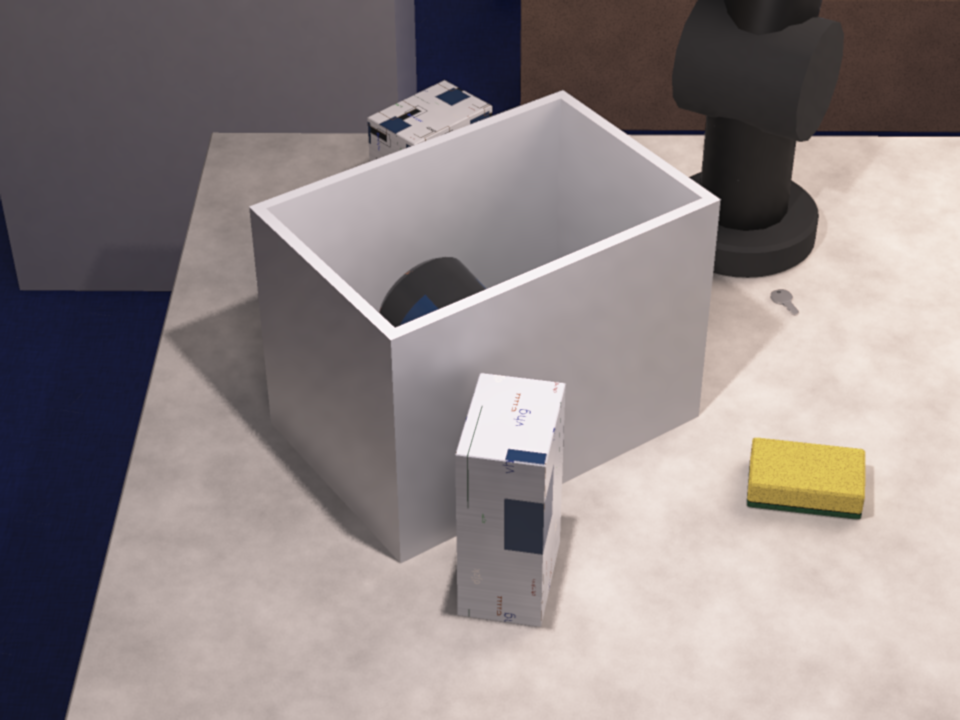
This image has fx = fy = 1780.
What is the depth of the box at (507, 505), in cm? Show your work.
True size: about 18.4 cm
Endpoints: (503, 621), (512, 377)
Size in the image = sqrt((512 - 503)^2 + (621 - 377)^2) = 244 px
Depth = focal length * true size / size in the image = 1780 * 18.4 / 244 = 134.2 cm
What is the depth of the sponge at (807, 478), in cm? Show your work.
True size: about 9.0 cm
Endpoints: (749, 472), (864, 484)
Size in the image = sqrt((864 - 749)^2 + (484 - 472)^2) = 116 px
Depth = focal length * true size / size in the image = 1780 * 9.0 / 116 = 138.1 cm
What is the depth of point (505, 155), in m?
1.478
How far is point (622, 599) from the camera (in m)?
1.340
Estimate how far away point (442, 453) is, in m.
1.329
